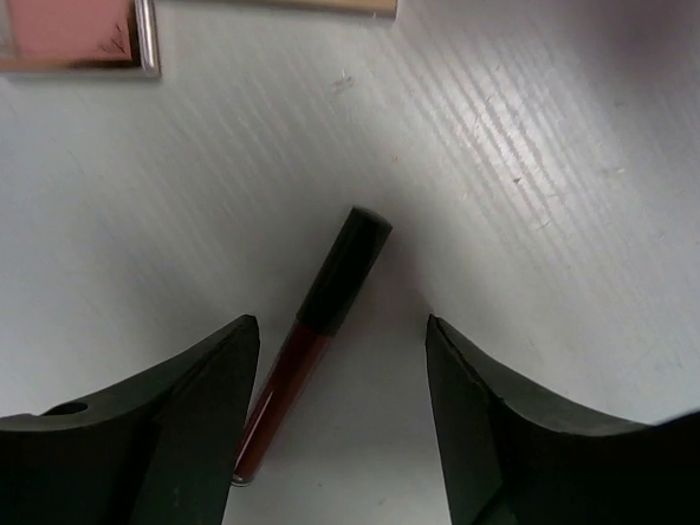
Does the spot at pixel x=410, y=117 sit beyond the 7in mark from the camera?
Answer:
no
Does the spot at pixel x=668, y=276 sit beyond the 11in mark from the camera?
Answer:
no
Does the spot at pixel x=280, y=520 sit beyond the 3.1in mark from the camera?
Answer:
yes
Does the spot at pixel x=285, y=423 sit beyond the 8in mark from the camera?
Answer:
no
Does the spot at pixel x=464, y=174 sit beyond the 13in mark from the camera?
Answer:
no
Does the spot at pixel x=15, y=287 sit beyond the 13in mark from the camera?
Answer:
no
